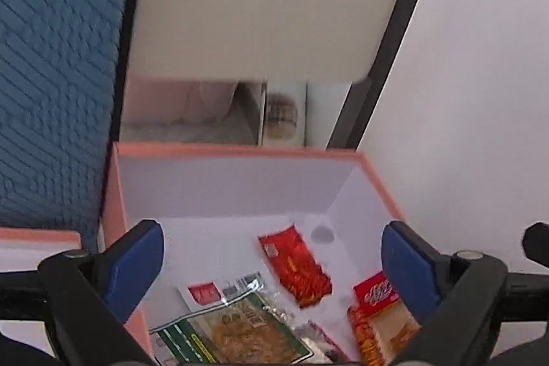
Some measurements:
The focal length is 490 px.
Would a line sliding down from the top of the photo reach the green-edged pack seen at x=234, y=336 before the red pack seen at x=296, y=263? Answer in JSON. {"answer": "no"}
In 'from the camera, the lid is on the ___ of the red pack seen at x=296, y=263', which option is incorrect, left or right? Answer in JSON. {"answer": "right"}
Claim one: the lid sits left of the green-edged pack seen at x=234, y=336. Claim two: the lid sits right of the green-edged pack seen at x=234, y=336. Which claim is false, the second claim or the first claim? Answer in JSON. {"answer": "the second claim"}
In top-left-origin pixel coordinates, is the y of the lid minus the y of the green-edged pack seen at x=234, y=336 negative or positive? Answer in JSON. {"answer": "negative"}
